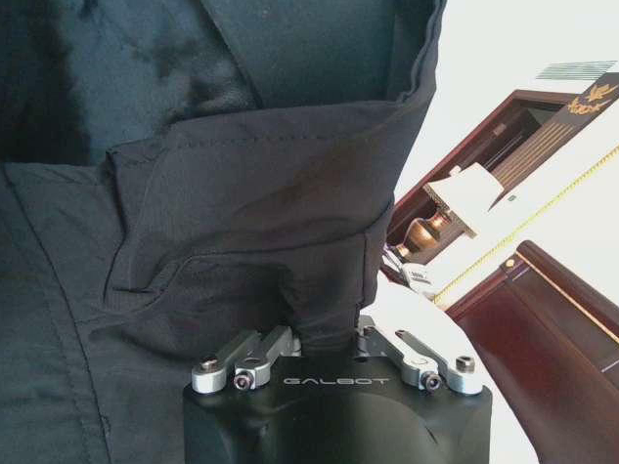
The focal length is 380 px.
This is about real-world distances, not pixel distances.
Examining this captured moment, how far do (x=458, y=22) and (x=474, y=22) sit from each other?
0.136 metres

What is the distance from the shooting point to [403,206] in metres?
3.642

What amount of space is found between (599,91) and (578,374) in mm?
1883

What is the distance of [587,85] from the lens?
2522 millimetres

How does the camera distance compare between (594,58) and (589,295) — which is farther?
(594,58)

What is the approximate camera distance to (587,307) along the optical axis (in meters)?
1.451

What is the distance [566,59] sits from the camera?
2.962m

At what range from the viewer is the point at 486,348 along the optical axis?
5.600 ft

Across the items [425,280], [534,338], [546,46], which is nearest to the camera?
[534,338]

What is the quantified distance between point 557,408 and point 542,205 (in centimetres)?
118.2

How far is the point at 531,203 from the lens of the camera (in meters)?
2.184

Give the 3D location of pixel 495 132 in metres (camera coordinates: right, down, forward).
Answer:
(1.615, -0.870, 3.340)

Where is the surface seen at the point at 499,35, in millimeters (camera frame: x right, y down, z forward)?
(1570, -1631, 3176)

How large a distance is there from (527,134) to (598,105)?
3.470 ft

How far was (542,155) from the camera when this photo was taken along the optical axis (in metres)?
2.381

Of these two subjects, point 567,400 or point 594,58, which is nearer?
point 567,400

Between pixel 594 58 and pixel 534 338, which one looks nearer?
pixel 534 338

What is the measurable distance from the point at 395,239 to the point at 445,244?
1140mm

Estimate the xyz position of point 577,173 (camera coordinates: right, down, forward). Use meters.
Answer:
(1.438, -0.316, 2.058)

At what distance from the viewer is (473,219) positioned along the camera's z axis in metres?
2.212

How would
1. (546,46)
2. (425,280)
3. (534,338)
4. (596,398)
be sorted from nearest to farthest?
1. (596,398)
2. (534,338)
3. (425,280)
4. (546,46)

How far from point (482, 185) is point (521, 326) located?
0.875 meters

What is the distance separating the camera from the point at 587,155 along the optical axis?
6.861 feet
